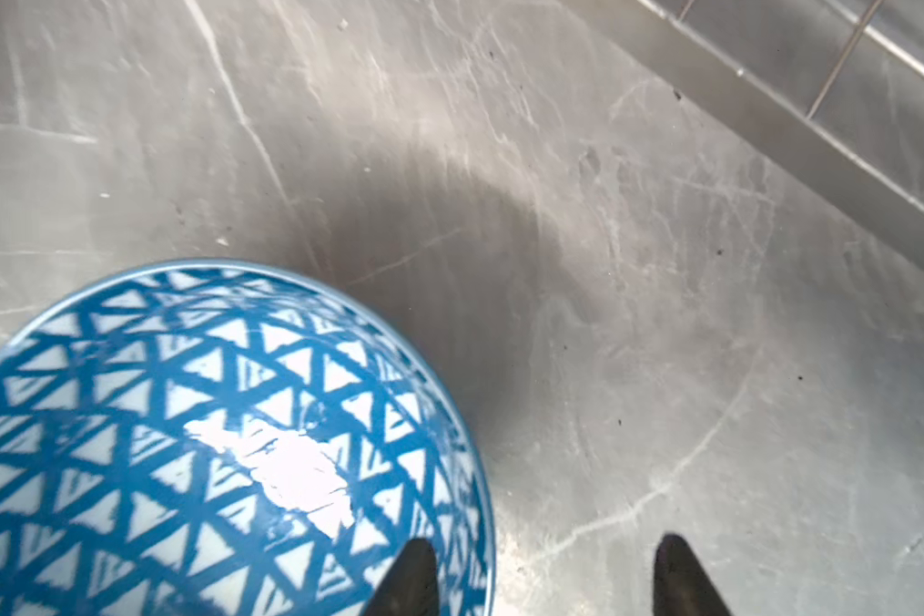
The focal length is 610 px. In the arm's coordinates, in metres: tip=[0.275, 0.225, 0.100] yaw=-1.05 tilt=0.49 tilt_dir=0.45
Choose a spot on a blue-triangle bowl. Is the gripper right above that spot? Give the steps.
Blue-triangle bowl: pixel (166, 492)
Going straight down, the gripper lands at: (537, 408)
Error right in the picture ≈ -0.092 m
Error up in the picture ≈ -0.011 m
Picture right, in the arm's axes = (cos(yaw), sin(yaw)) = (cos(-1.05), sin(-1.05)) = (0.498, -0.867)
Picture up, in the arm's axes = (-sin(yaw), cos(yaw)) = (0.867, 0.498)
Move = error right × picture right + error up × picture up = -0.092 × (0.498, -0.867) + (-0.011) × (0.867, 0.498) = (-0.055, 0.074) m
New position = tip + move = (0.275, 0.225) + (-0.055, 0.074) = (0.220, 0.299) m
Distance to move = √((-0.055)² + 0.074²) = 0.092 m
Lined up (within 0.02 m)? 0.092 ≥ 0.02, so no
